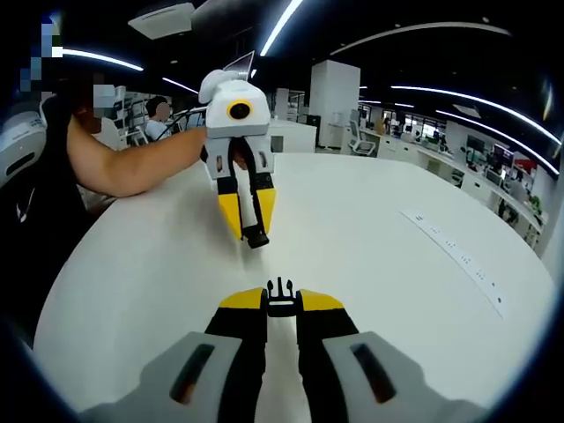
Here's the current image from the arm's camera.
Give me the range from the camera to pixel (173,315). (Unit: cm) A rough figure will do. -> Pixel (173,315) sits about 12 cm away.
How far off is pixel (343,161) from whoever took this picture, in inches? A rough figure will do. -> Approximately 23 in.
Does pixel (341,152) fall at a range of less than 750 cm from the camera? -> Yep.
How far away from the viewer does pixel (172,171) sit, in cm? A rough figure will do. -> 30 cm.
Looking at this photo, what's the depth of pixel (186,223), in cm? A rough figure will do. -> Its depth is about 24 cm.
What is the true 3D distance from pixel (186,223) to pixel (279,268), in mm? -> Around 151 mm.
